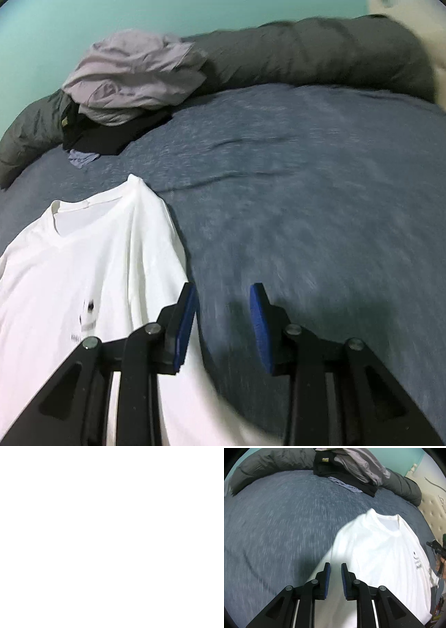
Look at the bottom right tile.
| point-to-point distance the white T-shirt at pixel (379, 556)–the light blue cloth at pixel (344, 484) | 32.2cm |
| real distance the spot at pixel (302, 477) to the blue bedspread at pixel (279, 531) | 29.4cm |
| the spot at pixel (330, 551) z-depth | 15.7cm |
